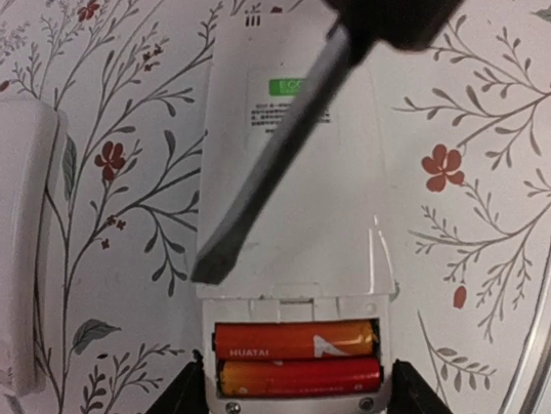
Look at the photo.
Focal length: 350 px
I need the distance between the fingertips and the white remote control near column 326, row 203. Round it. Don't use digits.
Five centimetres
